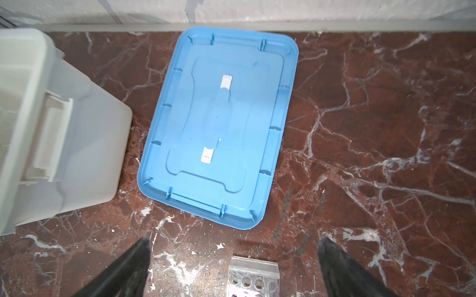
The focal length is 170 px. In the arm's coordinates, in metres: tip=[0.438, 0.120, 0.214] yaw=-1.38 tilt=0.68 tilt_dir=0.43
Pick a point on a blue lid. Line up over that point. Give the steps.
Blue lid: pixel (207, 167)
Where the gripper would land: (252, 203)
Offset right in the image ≈ -0.082 m
Offset up in the image ≈ 0.061 m
Image right, in the arm's axes = (cos(yaw), sin(yaw)) = (cos(-1.38), sin(-1.38)) = (0.190, -0.982)
Image up, in the arm's axes = (-sin(yaw), cos(yaw)) = (0.982, 0.190)
Move = offset right · image right + offset up · image up = -0.082 · (0.190, -0.982) + 0.061 · (0.982, 0.190) = (0.044, 0.092) m
New position = tip + move = (0.438, 0.120) + (0.044, 0.092) = (0.482, 0.212) m
Length of the move = √(0.044² + 0.092²) = 0.102 m
Already lined up (within 0.02 m)? 0.102 ≥ 0.02, so no
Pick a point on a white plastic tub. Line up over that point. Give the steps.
White plastic tub: pixel (65, 123)
Where the gripper would land: (252, 203)
Offset right in the image ≈ -0.216 m
Offset up in the image ≈ 0.103 m
Image right, in the arm's axes = (cos(yaw), sin(yaw)) = (cos(-1.38), sin(-1.38)) = (0.190, -0.982)
Image up, in the arm's axes = (-sin(yaw), cos(yaw)) = (0.982, 0.190)
Move = offset right · image right + offset up · image up = -0.216 · (0.190, -0.982) + 0.103 · (0.982, 0.190) = (0.060, 0.232) m
New position = tip + move = (0.438, 0.120) + (0.060, 0.232) = (0.498, 0.352) m
Length of the move = √(0.060² + 0.232²) = 0.240 m
Already lined up (within 0.02 m)? 0.240 ≥ 0.02, so no
